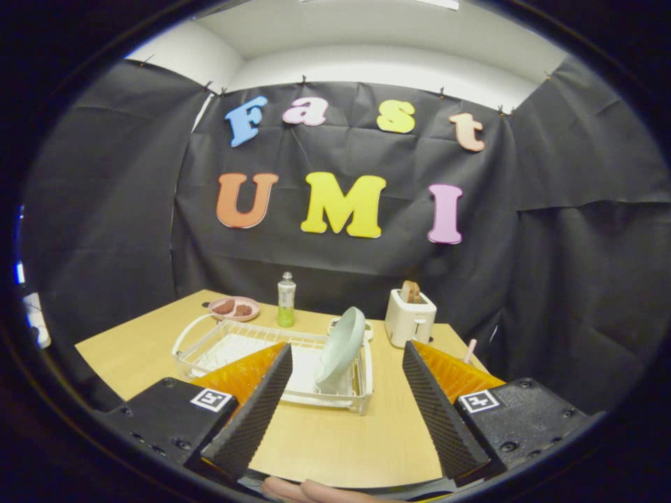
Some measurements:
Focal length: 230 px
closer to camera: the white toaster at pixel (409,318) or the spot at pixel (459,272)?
the white toaster at pixel (409,318)
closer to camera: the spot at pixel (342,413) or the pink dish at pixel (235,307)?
the spot at pixel (342,413)
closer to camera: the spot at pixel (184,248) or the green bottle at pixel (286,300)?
the green bottle at pixel (286,300)
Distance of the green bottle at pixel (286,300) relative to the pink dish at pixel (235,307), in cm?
approx. 24.8 cm
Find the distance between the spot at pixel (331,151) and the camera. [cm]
approx. 92.7 cm
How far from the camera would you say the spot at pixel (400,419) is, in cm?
approx. 30.5 cm
